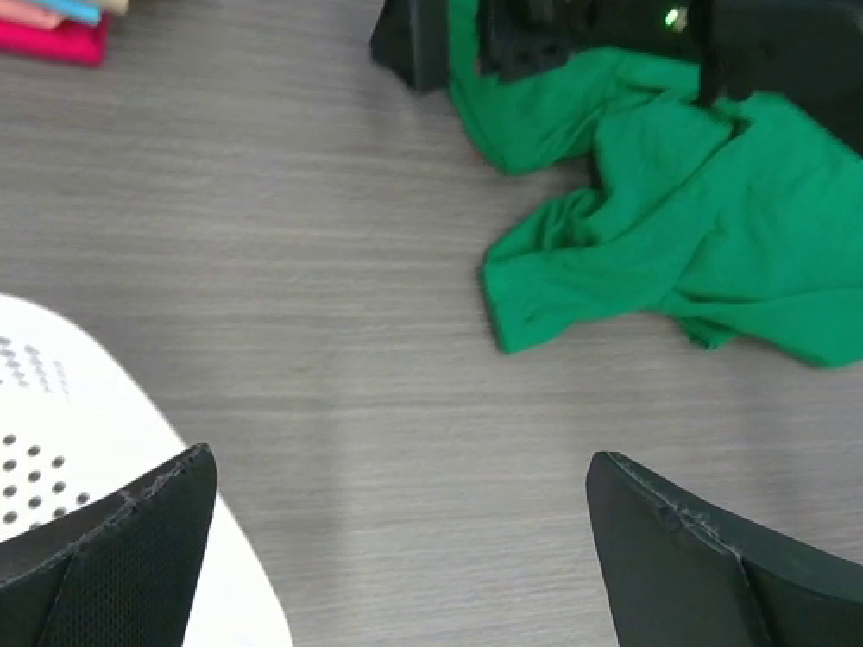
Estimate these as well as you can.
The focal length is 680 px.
Q1. If the robot shifts sideways to the camera's right, does it go toward or away from the green cloth at (737, 223)? Answer in JSON.
A1. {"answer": "toward"}

Q2. Suppose the white perforated basket at (4, 421) gets bumped rightward in the photo. Does that move it toward the centre? Answer in JSON.
A2. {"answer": "yes"}

Q3. Which way should the camera pan to bring the green cloth at (737, 223) to the middle of the frame: right or left? Answer in JSON.
A3. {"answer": "right"}

